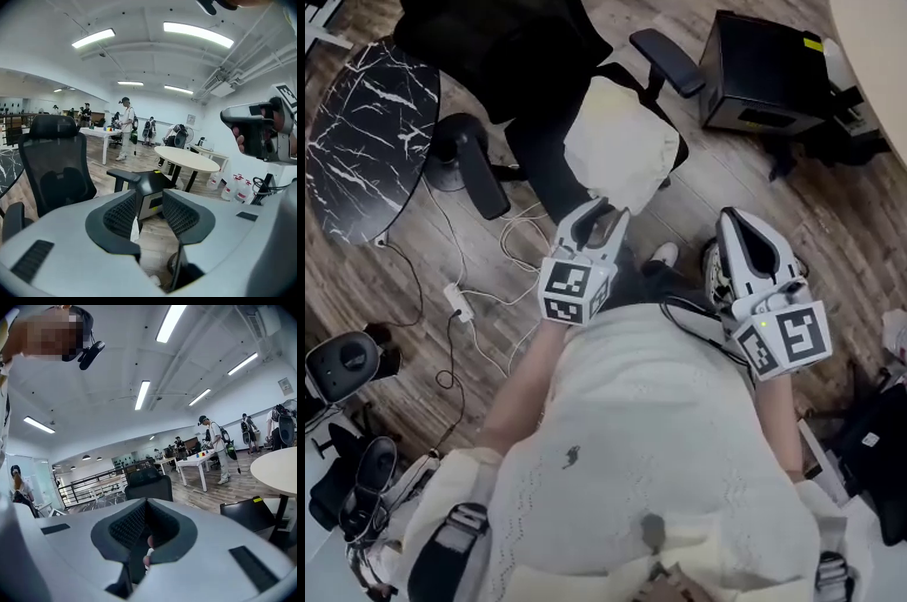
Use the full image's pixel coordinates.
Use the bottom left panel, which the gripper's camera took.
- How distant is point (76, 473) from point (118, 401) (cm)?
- ~684.1 cm
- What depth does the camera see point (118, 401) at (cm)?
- 344.0 cm or so.
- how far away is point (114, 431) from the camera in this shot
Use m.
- It's 4.023 m away.
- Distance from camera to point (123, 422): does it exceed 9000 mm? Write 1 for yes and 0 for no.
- 0
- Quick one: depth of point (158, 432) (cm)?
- 468.1 cm, roughly.
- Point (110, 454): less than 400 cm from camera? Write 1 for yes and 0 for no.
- 0
